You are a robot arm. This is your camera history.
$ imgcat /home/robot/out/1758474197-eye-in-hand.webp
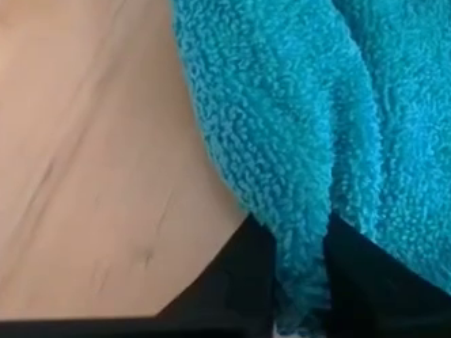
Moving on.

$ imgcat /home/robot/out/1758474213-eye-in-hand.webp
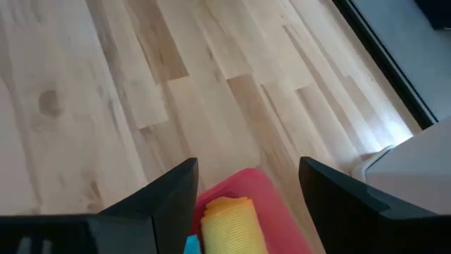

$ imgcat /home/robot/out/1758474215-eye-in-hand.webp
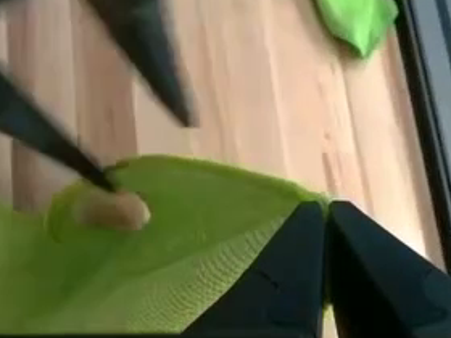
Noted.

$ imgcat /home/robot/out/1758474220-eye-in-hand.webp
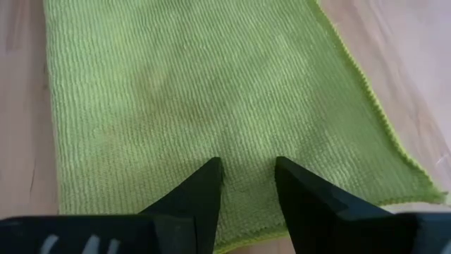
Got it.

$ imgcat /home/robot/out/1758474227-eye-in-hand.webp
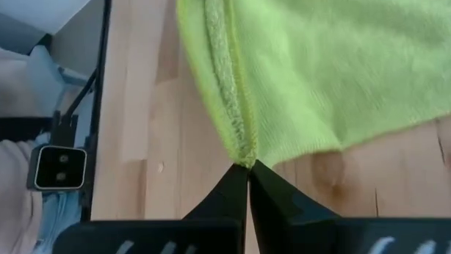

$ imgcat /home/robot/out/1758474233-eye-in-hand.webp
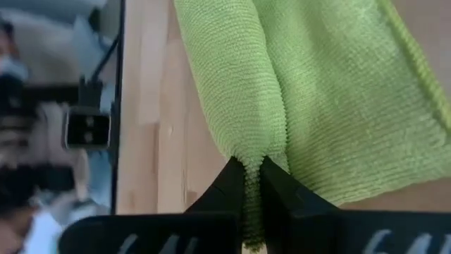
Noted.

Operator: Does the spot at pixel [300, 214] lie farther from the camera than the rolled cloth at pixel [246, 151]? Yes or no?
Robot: No.
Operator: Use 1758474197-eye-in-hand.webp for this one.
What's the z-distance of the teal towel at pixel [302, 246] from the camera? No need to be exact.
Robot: 9 centimetres.
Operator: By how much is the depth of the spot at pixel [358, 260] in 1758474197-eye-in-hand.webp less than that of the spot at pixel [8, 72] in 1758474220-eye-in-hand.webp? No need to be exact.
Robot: 5 centimetres.
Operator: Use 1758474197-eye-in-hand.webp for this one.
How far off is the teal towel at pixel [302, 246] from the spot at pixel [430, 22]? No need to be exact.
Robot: 8 centimetres.
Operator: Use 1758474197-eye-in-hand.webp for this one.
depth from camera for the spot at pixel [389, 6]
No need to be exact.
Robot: 12 centimetres.
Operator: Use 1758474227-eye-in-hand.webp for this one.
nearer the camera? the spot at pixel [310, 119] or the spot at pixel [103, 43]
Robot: The spot at pixel [310, 119].
